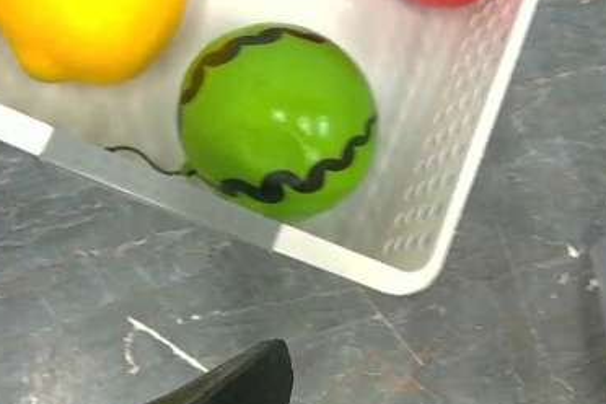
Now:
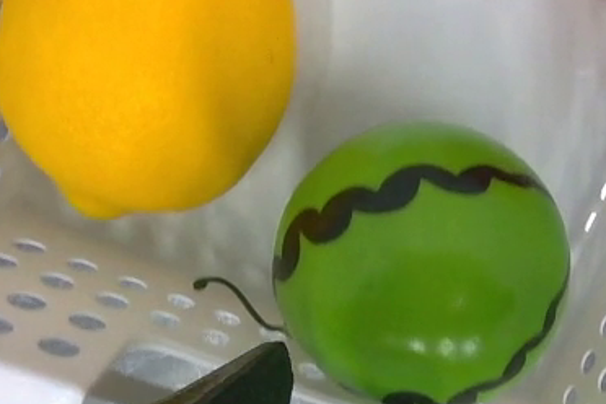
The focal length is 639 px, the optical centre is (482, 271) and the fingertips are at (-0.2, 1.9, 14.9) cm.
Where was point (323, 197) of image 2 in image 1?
[220, 45]
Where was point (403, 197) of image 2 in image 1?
[272, 38]
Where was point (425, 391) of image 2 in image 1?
[291, 169]
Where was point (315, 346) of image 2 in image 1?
[211, 150]
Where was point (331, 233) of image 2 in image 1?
[227, 58]
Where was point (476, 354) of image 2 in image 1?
[325, 129]
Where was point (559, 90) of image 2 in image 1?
[364, 49]
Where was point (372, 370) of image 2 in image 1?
[255, 148]
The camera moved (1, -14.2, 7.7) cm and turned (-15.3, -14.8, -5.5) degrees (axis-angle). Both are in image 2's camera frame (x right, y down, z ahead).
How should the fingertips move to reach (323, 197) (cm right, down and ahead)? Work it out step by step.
Match in image 1: (220, 45)
Lens distortion: small
With the camera's turn undone = (220, 45) rotated by (15.3, 14.8, 5.5) degrees = (407, -167)
Parallax in y = -167 − 197 = -364 px
Pixels from centre = -167 − 271 = -438 px
Depth = (focal length × move down − pixels from centre × move ahead) ÷ parallax = (639 × (-14.2) − (-438) × 7.7) ÷ (-364) = (-9073.8 − (-3372.6)) ÷ (-364) = -5701.2 ÷ (-364) = 15.7 cm
Right of the camera = (x − centre x) × depth ÷ focal length = (323 − 482) × 15.7 ÷ 639 = -3.9 cm
Down from the camera = (y − centre y) × depth ÷ focal length = (197 − 271) × 15.7 ÷ 639 = -1.8 cm
Offset = (right, down, depth) − fingertips = (-3.9, -1.8, 15.7) − (-0.2, 1.9, 14.9) = (-3.7, -3.7, 0.8) cm
Between the fingers? no
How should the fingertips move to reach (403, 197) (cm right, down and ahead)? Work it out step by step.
Match in image 1: (272, 38)
Lens distortion: small
With the camera's turn undone = (272, 38) rotated by (15.3, 14.8, 5.5) degrees = (461, -178)
Parallax in y = -178 − 197 = -375 px
Pixels from centre = -178 − 271 = -449 px
Depth = (focal length × move down − pixels from centre × move ahead) ÷ parallax = (639 × (-14.2) − (-449) × 7.7) ÷ (-375) = (-9073.8 − (-3457.3)) ÷ (-375) = -5616.5 ÷ (-375) = 15.0 cm
Right of the camera = (x − centre x) × depth ÷ focal length = (403 − 482) × 15.0 ÷ 639 = -1.9 cm
Down from the camera = (y − centre y) × depth ÷ focal length = (197 − 271) × 15.0 ÷ 639 = -1.7 cm
Offset = (right, down, depth) − fingertips = (-1.9, -1.7, 15.0) − (-0.2, 1.9, 14.9) = (-1.7, -3.6, 0.1) cm
Between the fingers? no
